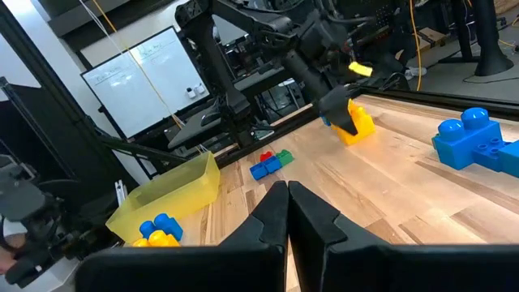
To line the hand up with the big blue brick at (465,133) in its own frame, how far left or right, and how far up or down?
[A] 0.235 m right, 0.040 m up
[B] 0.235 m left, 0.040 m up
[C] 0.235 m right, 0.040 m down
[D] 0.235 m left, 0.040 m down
C
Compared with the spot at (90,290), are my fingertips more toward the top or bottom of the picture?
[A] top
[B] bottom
A
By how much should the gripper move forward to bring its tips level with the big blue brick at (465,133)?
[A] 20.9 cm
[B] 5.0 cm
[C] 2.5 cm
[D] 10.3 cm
A
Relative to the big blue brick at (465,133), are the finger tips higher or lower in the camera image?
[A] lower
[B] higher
A
